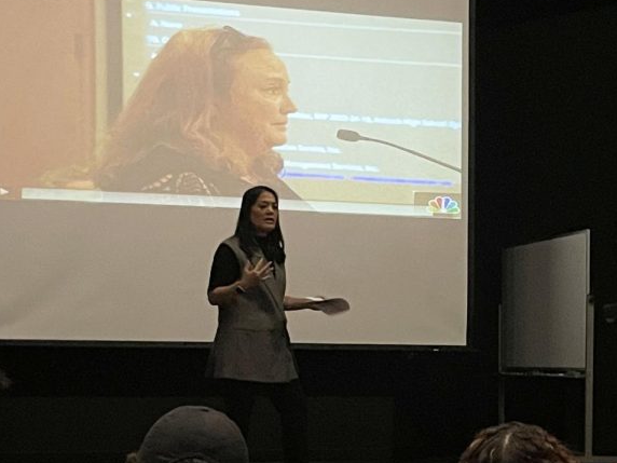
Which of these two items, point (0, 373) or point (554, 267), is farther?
point (554, 267)

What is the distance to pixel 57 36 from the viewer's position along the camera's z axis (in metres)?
5.69

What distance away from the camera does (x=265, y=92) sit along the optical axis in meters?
5.89

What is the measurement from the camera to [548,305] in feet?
20.2

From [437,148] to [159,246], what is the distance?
1536mm

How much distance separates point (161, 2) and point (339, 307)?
1.99m

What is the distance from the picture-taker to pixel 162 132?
575 centimetres

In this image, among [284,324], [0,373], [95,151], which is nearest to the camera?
[0,373]

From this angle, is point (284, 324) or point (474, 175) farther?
point (474, 175)

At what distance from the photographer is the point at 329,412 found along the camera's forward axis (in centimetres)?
642

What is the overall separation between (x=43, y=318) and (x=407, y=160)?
200 centimetres

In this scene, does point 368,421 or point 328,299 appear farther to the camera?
point 368,421

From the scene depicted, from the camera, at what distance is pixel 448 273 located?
6009mm

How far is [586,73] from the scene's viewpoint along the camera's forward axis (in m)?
6.83

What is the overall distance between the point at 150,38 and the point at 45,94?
22.9 inches

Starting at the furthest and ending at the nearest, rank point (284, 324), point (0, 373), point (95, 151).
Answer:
point (95, 151), point (284, 324), point (0, 373)

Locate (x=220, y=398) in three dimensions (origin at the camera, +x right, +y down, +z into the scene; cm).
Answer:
(-48, 92, 624)

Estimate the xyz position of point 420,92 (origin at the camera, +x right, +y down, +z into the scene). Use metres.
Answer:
(0.59, -0.73, 6.03)

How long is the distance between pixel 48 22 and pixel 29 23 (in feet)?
0.28

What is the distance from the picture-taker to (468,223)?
603 cm

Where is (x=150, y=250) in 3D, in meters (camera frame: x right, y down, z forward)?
(-0.78, 0.10, 5.71)

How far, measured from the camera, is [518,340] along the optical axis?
6.49 metres

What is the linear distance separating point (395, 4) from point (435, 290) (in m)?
1.52
